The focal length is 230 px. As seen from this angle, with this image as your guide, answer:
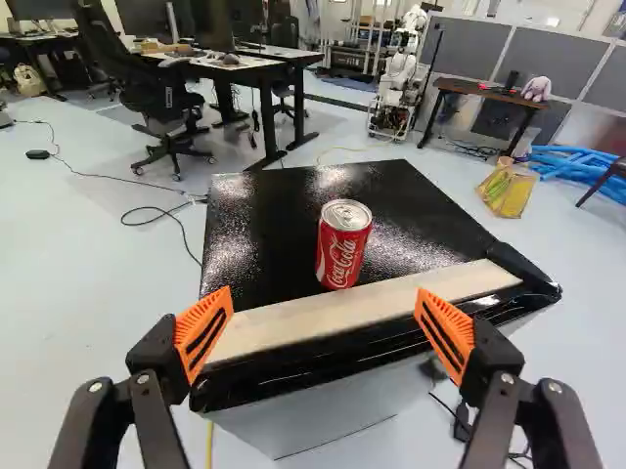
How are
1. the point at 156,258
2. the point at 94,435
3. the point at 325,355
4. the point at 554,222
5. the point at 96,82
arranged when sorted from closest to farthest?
1. the point at 94,435
2. the point at 325,355
3. the point at 156,258
4. the point at 554,222
5. the point at 96,82

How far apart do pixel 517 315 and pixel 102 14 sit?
7.413ft

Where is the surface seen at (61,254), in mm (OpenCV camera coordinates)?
(-1480, 53, 1284)

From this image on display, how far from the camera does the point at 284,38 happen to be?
7.548 feet

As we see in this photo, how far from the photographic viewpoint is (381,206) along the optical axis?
44.4cm

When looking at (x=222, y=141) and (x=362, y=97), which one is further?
(x=362, y=97)

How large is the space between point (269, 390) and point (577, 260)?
2269 mm

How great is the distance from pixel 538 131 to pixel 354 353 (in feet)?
11.169

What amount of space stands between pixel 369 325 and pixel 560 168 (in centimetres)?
330.0

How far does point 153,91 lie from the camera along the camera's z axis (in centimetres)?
150.9

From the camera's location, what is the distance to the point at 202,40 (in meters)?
1.841

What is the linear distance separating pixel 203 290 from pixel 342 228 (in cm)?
19.9

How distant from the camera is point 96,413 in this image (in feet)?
0.295

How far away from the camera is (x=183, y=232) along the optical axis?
148.5 centimetres

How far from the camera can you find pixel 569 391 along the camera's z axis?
3.77 inches

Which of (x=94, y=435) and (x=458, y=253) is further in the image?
(x=458, y=253)

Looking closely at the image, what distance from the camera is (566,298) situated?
1.336 m

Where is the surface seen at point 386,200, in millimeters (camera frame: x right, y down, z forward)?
(127, -87, 459)

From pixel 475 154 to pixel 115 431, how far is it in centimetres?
348.5

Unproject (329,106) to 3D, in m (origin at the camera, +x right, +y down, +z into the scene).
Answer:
(0.113, -2.250, 3.760)

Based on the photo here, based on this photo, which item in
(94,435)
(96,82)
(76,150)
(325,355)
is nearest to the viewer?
(94,435)

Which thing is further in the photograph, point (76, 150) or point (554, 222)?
point (76, 150)

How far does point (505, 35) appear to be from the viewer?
2.258 meters
